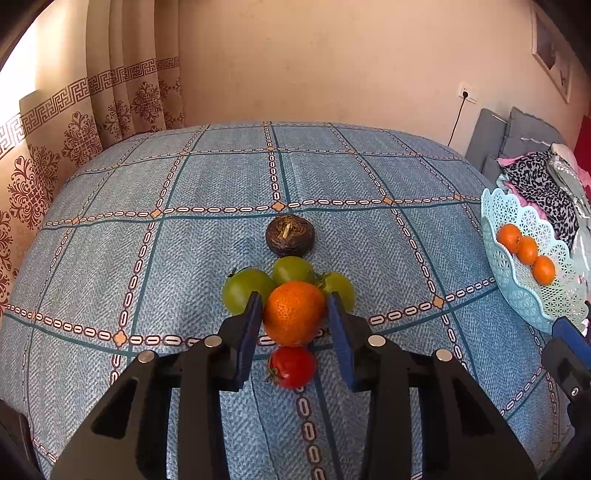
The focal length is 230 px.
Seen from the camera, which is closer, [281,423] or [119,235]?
[281,423]

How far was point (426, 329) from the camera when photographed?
14.4cm

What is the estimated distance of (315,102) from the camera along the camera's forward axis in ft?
3.003

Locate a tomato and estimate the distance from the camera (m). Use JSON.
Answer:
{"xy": [293, 366], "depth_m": 0.109}

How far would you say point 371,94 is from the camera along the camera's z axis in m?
0.892

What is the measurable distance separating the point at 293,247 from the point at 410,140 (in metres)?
0.401

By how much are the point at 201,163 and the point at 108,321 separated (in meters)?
0.216

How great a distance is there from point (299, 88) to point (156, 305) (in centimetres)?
104.2

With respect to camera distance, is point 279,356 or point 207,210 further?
point 207,210

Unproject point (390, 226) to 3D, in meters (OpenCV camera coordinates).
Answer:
(0.099, -0.017, 0.216)

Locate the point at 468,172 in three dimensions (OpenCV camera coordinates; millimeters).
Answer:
(335, -135, 325)

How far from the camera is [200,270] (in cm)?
16.2

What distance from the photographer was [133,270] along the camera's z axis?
0.509ft

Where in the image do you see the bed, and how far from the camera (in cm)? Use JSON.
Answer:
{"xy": [207, 229], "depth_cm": 19.4}

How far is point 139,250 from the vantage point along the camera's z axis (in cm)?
16.9

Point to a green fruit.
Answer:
[246,288]

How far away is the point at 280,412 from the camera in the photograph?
0.106m

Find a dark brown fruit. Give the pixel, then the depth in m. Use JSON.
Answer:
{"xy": [290, 236], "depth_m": 0.172}

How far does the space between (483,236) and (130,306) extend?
1.045ft

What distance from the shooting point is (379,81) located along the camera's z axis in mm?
838

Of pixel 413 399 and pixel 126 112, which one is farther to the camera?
pixel 126 112
